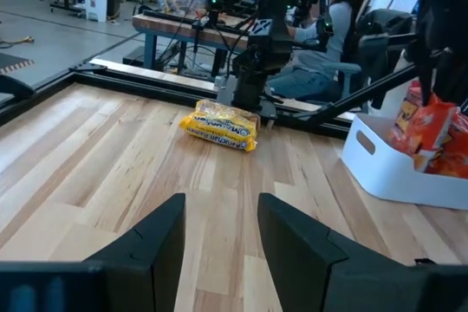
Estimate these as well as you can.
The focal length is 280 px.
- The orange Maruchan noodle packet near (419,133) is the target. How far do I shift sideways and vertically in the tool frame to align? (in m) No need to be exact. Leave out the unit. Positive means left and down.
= (-0.30, 0.04)
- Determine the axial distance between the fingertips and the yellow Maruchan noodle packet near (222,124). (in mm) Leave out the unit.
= 356
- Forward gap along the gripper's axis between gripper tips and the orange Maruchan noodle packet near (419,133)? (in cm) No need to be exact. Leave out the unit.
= 29
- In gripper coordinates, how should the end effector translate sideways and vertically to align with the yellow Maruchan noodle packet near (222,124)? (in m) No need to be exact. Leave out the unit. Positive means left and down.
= (-0.02, 0.05)
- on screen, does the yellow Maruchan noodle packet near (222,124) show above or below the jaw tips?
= above
